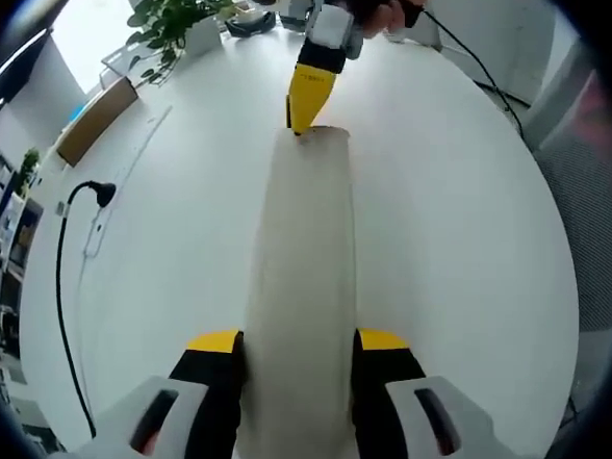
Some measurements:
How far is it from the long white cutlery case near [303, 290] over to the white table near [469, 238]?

13.5 cm

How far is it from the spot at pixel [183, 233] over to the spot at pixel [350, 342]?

15.7 cm

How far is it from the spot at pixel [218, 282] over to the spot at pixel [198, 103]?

30.0 cm

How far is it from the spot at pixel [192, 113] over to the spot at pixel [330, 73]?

25.9 cm

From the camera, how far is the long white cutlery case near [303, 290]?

10.0 cm

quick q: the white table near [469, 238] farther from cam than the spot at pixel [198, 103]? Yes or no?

No

